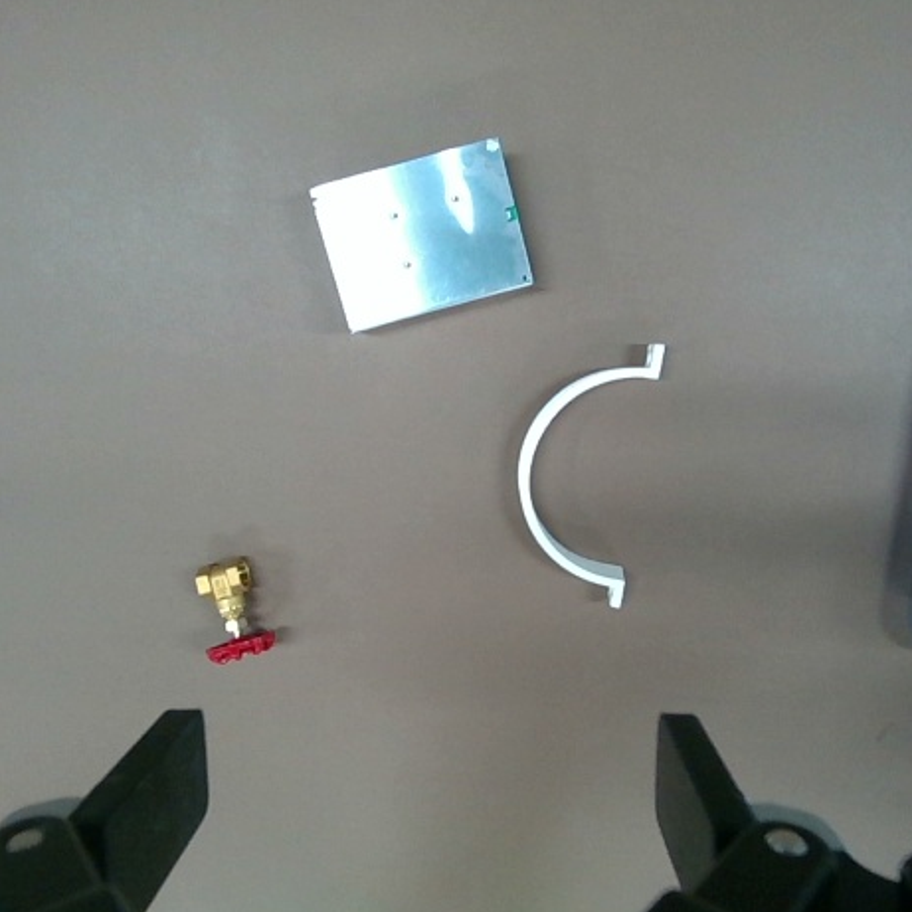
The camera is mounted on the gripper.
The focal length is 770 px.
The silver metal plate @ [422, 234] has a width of 130 millimetres.
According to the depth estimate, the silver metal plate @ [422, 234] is 516 millimetres from the camera.
